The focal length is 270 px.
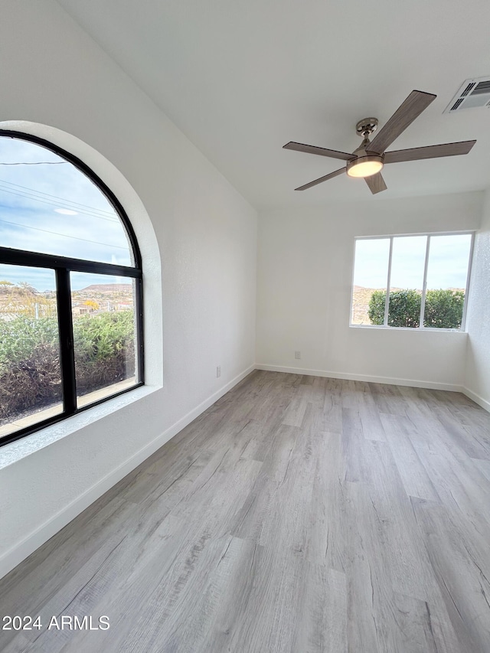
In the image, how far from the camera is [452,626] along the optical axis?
1.10 metres

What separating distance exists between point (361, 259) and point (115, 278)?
3.60 metres

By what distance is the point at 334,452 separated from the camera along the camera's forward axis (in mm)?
2324

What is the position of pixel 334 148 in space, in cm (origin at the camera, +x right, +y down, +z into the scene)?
(88, -174, 262)

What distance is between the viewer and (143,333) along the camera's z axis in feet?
7.64

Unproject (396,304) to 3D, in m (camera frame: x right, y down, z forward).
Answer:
(2.33, -0.34, 4.11)

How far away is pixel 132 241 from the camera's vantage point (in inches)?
86.0

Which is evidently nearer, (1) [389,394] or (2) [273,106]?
(2) [273,106]

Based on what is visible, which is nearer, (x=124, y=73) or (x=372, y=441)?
(x=124, y=73)

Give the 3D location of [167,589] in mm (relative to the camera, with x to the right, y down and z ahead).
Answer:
(-353, 1193, 1217)

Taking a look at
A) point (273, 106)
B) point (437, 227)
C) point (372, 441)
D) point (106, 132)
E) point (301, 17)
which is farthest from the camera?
point (437, 227)

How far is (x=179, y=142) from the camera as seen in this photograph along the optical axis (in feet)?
7.79

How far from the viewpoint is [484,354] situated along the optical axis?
3.39 metres

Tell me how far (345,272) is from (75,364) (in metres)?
3.82

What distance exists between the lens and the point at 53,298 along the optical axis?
160cm

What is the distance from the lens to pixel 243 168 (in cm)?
303

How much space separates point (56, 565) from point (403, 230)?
193 inches

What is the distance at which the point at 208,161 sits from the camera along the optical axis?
9.43 feet

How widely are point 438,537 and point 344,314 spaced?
3150 millimetres

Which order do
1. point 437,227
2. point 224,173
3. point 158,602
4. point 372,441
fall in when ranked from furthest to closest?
point 437,227 → point 224,173 → point 372,441 → point 158,602

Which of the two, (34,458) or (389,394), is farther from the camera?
(389,394)

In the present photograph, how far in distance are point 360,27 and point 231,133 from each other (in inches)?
47.4

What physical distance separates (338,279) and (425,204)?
59.5 inches
